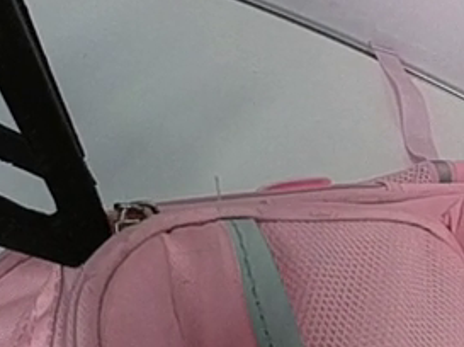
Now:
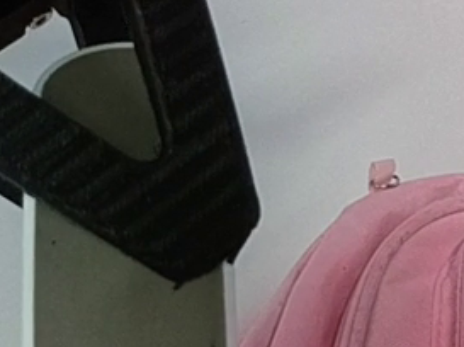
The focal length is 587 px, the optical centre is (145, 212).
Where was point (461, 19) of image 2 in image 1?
[236, 73]
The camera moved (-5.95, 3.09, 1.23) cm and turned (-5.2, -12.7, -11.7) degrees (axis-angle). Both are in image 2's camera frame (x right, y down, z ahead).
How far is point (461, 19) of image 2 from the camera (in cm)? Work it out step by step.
In image 1: (236, 73)
Lens distortion: too large to triangulate
Estimated depth ~ 42.0 cm
